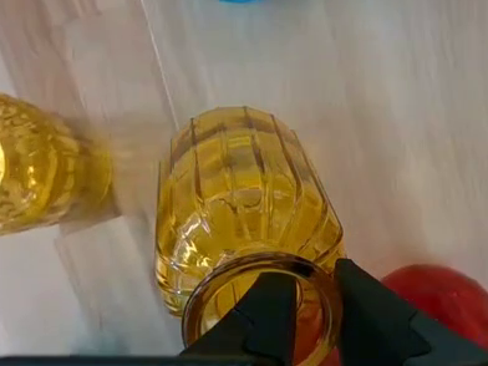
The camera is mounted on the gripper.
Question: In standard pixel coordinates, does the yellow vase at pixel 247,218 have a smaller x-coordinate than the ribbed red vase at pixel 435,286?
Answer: yes

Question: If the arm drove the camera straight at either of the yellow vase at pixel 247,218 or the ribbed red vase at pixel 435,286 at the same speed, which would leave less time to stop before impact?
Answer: the yellow vase

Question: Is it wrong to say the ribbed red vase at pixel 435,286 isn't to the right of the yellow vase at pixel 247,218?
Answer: yes

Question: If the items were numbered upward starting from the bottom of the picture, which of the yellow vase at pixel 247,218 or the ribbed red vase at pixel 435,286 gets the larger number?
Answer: the yellow vase

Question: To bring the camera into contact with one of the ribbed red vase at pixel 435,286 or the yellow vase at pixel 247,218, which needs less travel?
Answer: the yellow vase

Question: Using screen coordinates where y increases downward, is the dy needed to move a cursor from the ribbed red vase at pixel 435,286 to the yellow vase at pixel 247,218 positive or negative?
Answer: negative

